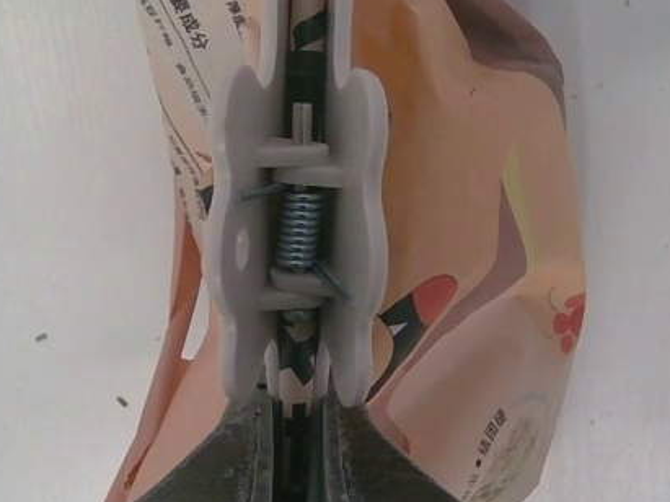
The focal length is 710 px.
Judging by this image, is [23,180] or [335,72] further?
[23,180]

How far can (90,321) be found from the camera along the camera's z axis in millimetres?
280

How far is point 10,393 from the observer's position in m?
0.296

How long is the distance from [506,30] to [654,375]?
122 millimetres

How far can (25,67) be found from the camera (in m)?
0.266

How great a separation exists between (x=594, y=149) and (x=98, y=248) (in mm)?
183

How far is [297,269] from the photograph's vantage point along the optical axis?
4.35 inches

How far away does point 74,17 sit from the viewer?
258 millimetres

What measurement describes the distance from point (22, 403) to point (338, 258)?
23.9 centimetres

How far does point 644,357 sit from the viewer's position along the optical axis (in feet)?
0.767

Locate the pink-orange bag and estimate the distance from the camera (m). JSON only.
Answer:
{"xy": [462, 318], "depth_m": 0.180}

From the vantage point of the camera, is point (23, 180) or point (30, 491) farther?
point (30, 491)

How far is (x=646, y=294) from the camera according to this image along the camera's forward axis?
0.756 feet

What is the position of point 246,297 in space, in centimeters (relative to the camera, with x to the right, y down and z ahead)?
(-1.3, 0.7, 10.6)

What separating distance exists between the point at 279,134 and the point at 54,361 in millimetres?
218

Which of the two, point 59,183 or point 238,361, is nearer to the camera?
point 238,361

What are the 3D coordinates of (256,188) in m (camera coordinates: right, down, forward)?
(-0.012, -0.009, 0.106)

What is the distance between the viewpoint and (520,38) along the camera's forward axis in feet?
0.721
